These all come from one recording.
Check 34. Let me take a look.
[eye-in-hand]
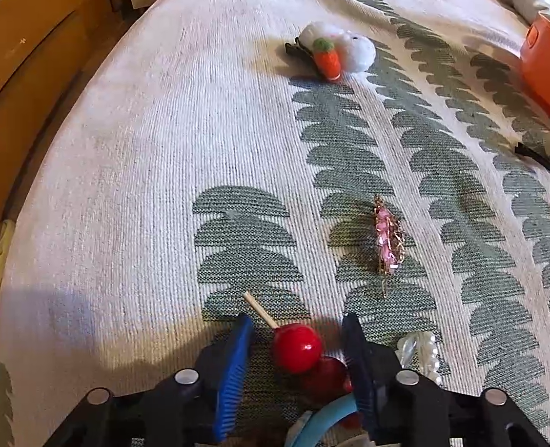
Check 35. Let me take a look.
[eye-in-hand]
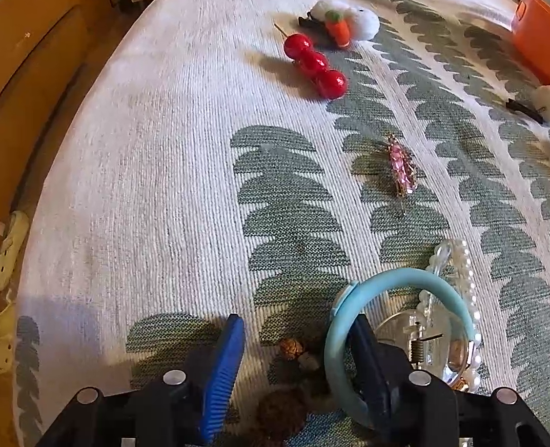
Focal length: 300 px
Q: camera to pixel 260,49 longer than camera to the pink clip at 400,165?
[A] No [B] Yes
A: B
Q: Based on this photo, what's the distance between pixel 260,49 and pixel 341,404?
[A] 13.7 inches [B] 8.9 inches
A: B
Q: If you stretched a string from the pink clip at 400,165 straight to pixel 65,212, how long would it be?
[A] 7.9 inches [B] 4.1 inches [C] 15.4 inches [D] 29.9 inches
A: A
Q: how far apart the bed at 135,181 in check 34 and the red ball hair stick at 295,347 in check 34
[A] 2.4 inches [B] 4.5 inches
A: B
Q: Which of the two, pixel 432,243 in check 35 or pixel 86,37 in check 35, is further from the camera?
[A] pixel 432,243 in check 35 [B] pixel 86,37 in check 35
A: B
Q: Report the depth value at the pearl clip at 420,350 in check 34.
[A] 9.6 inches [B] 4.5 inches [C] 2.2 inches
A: B
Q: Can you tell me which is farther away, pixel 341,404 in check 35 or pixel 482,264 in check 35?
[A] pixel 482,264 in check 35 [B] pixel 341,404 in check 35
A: A
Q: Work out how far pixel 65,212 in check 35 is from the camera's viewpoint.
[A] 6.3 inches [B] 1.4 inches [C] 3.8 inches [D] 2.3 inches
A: A
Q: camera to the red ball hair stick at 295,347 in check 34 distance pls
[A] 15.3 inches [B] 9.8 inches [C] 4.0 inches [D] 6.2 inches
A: C
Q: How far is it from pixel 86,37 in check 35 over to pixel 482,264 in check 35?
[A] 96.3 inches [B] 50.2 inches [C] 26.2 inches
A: B
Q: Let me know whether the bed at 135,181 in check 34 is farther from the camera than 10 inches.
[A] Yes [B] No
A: B
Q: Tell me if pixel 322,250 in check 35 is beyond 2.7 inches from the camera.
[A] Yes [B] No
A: A
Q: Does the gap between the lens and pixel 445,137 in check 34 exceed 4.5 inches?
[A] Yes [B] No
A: A
